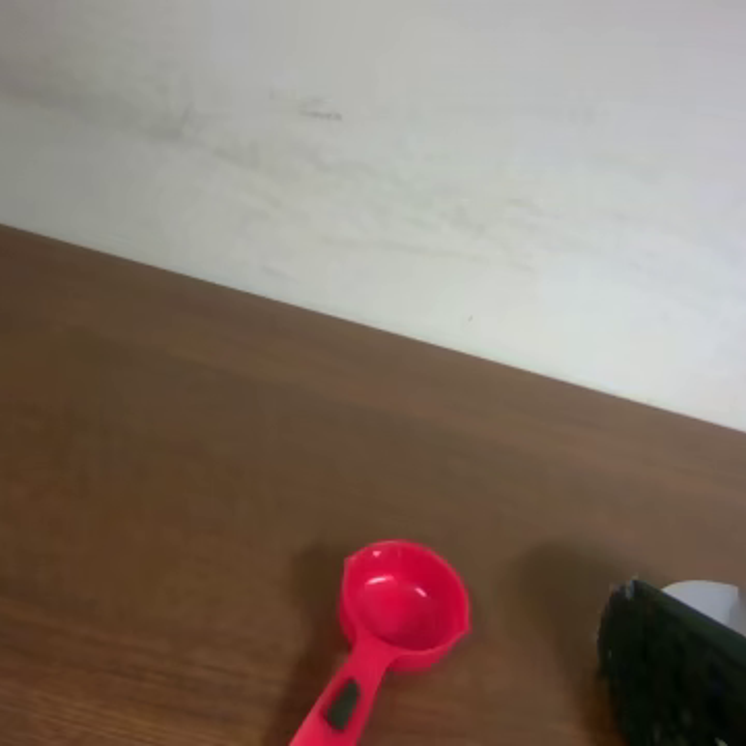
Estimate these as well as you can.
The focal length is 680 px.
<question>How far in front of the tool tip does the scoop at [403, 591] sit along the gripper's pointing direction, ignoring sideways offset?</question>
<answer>0.175 m or so.</answer>
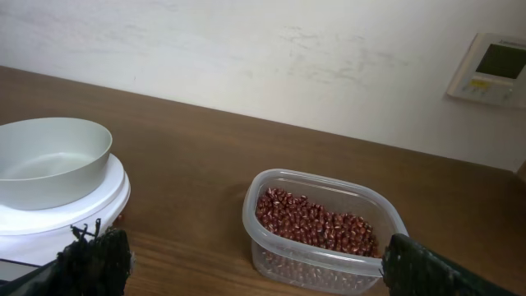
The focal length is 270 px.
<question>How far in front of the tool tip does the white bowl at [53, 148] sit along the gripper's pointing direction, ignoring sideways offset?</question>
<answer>0.211 m or so.</answer>
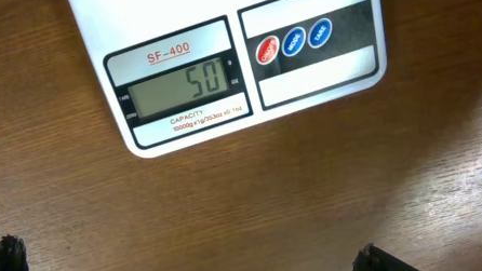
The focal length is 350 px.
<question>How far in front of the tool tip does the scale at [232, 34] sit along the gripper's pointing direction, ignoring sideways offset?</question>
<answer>0.117 m or so.</answer>
